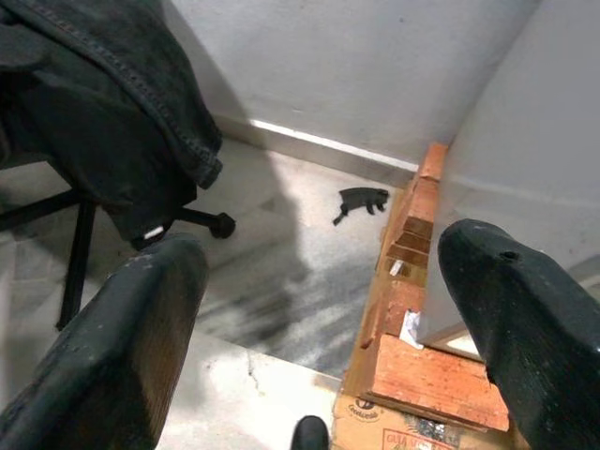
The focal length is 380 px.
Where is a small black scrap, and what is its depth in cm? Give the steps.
Location: (357, 197)
Edge pixels: (341, 207), (388, 193)
Size in the image = sqrt((388 - 341)**2 + (207 - 193)**2) = 49 px
Real size ~ 12.1 cm
Distance from the camera = focal length * real size / size in the image = 380 * 12.1 / 49 = 93.8 cm
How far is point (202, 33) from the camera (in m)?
0.73
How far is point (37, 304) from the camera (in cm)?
78.2
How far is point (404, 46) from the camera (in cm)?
63.3
